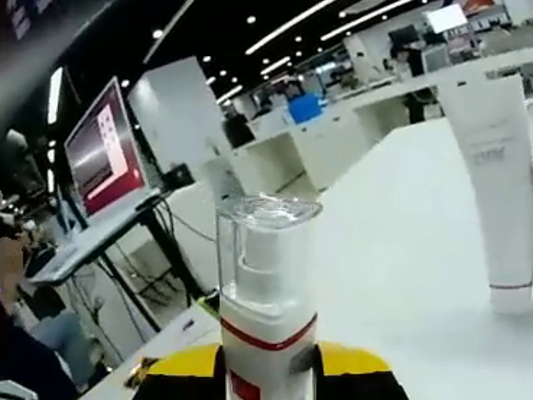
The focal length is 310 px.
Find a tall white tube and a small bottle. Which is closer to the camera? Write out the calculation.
Tall white tube: at (486, 110), depth ~ 14.6 cm
Small bottle: at (267, 301), depth ~ 9.0 cm
Comparison: 9.0 < 14.6
Closer to the camera: small bottle
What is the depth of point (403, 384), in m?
0.193
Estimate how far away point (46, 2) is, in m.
0.387
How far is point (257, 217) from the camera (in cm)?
8.6
